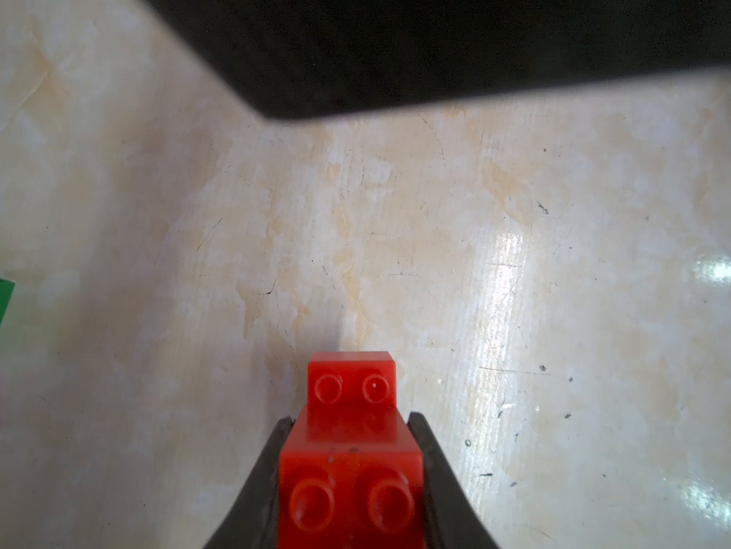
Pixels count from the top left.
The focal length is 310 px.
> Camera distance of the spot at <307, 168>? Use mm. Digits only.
171
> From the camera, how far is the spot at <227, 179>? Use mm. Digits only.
168
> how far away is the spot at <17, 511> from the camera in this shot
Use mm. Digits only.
152
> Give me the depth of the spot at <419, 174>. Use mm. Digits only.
175
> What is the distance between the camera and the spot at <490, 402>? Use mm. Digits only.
170
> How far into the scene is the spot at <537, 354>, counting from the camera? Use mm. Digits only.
173
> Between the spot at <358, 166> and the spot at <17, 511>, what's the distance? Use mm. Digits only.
248
